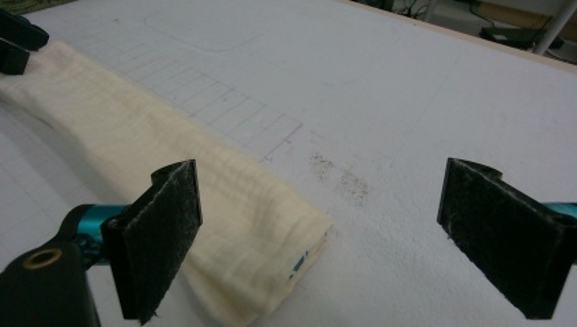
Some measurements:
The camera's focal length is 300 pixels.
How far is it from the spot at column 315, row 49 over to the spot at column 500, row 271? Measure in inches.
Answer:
11.6 inches.
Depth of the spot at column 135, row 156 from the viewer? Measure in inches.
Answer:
7.0 inches.
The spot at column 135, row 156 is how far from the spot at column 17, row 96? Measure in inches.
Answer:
4.8 inches.
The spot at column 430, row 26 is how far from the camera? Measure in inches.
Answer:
15.1 inches.
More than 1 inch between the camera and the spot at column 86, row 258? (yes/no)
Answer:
Yes.
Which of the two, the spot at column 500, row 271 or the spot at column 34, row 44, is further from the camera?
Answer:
The spot at column 34, row 44.
